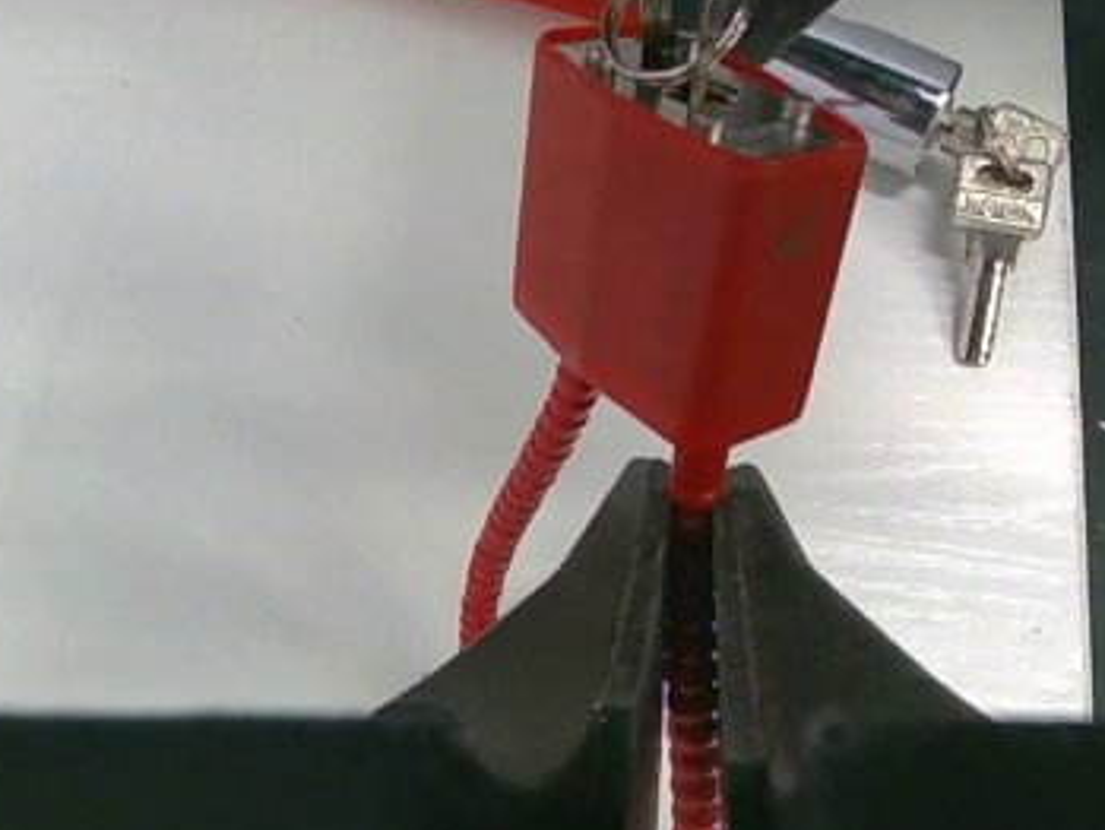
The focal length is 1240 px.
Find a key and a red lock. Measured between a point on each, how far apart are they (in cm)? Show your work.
Key: at (1011, 150), depth: about 23.6 cm
Red lock: at (682, 245), depth: about 10.7 cm
Difference in the image plane: about 6.5 cm
Depth difference = 23.6 - 10.7 = 12.9 cm
Distance = sqrt(difference in the image plane^2 + depth difference^2) = sqrt(6.5^2 + 12.9^2) = 14.4 cm
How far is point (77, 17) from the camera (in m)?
0.254
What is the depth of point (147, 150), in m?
0.242
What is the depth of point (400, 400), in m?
0.224
